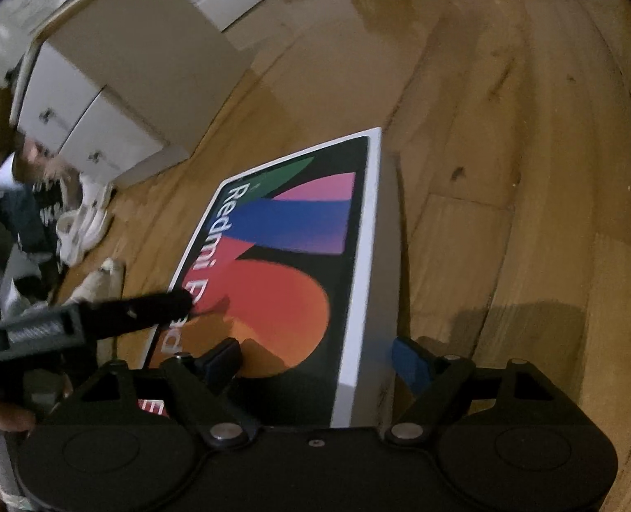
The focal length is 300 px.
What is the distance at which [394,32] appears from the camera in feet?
1.328

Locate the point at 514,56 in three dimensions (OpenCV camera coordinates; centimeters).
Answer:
(24.7, -25.4, 26.5)

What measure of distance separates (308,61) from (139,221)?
414 millimetres

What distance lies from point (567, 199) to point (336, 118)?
264 millimetres

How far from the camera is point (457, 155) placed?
0.803 feet

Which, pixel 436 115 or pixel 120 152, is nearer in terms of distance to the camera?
pixel 436 115

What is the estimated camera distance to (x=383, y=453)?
0.156ft

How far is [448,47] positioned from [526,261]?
321 millimetres

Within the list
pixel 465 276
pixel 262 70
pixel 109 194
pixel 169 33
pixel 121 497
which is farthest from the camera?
pixel 109 194

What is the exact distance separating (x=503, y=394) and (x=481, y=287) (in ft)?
0.459

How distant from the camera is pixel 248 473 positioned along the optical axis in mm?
42

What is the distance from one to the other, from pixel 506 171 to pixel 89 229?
731 millimetres

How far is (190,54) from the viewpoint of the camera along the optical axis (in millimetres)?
440

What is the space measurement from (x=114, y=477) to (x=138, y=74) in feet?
1.693

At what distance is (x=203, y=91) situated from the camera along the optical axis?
471 millimetres

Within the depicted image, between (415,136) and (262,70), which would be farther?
(262,70)

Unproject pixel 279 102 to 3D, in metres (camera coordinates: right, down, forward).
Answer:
(-0.054, -0.235, 0.431)

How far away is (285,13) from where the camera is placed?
779 mm

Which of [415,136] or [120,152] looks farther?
[120,152]

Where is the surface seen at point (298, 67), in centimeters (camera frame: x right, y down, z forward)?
(-2.9, -33.5, 47.6)

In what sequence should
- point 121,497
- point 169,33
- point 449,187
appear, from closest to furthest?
point 121,497 → point 449,187 → point 169,33

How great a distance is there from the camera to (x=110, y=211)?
24.63 inches

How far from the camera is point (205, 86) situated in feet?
1.556
